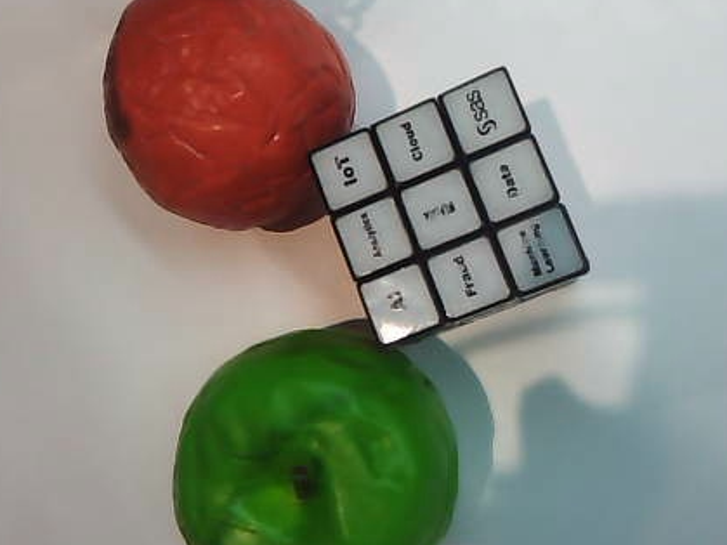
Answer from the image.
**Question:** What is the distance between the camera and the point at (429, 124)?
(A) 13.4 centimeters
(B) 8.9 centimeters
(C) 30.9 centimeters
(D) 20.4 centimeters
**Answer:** (D) 20.4 centimeters

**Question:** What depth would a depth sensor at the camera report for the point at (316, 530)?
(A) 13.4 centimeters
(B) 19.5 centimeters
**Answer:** (B) 19.5 centimeters

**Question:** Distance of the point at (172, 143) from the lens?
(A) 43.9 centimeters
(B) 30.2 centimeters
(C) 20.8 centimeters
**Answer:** (C) 20.8 centimeters

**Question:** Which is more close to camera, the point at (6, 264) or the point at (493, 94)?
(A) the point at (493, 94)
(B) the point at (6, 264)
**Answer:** (A) the point at (493, 94)

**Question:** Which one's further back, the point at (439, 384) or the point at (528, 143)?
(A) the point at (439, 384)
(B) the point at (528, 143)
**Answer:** (A) the point at (439, 384)

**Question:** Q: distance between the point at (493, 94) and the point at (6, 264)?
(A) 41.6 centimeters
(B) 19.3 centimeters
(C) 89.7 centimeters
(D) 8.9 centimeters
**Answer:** (B) 19.3 centimeters

